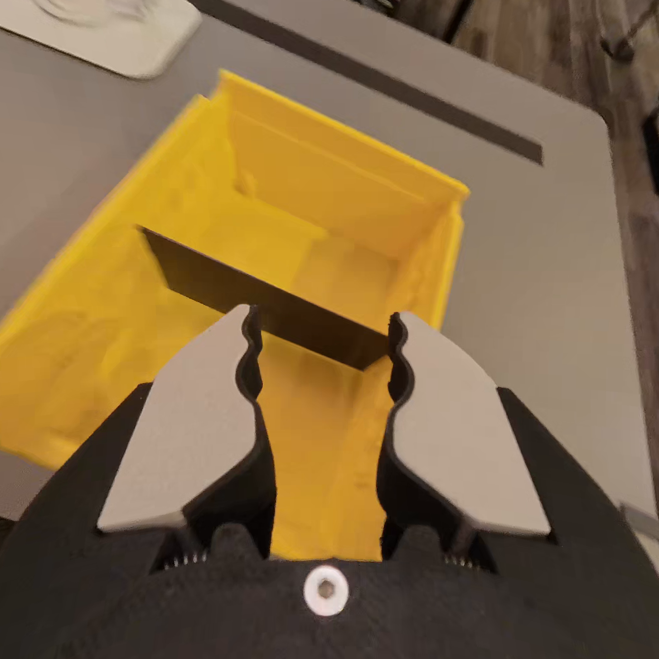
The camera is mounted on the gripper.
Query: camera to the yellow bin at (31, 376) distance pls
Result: Measured from the camera, the yellow bin at (31, 376) is 7.7 inches away.
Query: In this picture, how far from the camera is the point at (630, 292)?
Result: The camera's distance to the point at (630, 292) comes out to 60.9 inches.
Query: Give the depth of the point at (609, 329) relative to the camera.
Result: The point at (609, 329) is at a depth of 16.6 inches.
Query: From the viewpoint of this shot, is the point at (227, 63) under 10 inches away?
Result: no
